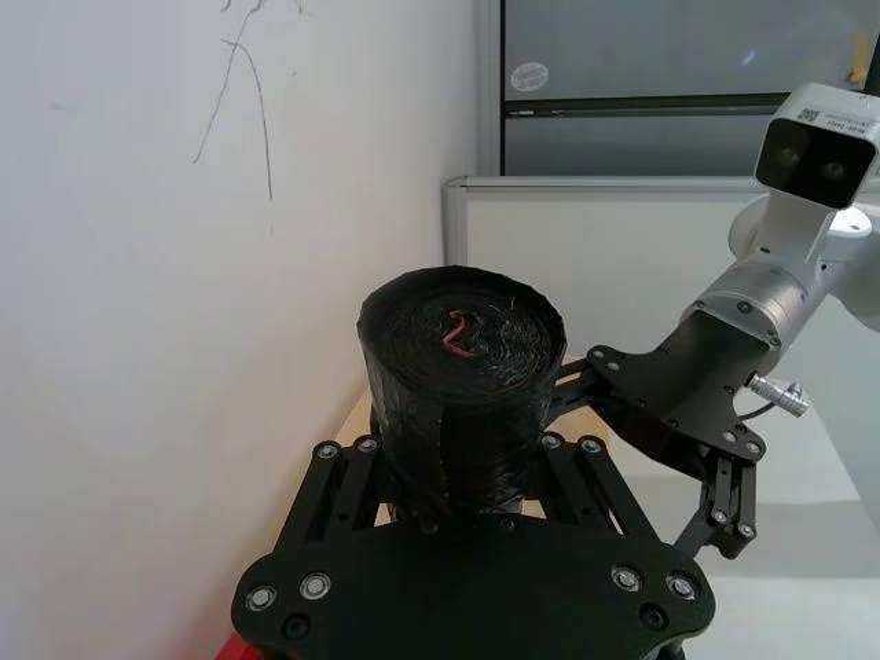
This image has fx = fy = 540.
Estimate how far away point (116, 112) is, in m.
0.282
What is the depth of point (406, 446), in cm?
13.4
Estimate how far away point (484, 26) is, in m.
1.005
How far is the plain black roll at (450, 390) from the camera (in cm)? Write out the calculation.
Physical size ≈ 4.4 cm
Endpoints: (375, 400), (556, 378)
Size in the image = √((556 - 375)² + (400 - 378)²) = 182 px
Distance from the camera = focal length × physical size / size in the image = 540 × 4.4 / 182 = 13.1 cm
